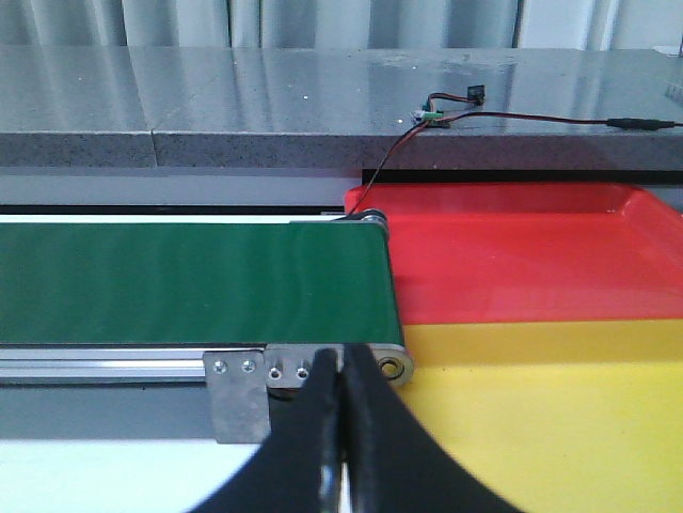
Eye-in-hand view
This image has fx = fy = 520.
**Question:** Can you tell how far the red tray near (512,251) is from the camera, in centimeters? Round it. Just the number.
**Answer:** 51

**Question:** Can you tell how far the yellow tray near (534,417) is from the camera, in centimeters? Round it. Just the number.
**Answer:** 33

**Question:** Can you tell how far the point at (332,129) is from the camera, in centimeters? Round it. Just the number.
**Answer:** 56

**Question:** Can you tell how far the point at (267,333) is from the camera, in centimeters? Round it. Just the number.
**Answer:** 30

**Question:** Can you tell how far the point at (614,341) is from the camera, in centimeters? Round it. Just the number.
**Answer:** 37

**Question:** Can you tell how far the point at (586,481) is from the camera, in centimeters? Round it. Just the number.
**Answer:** 29

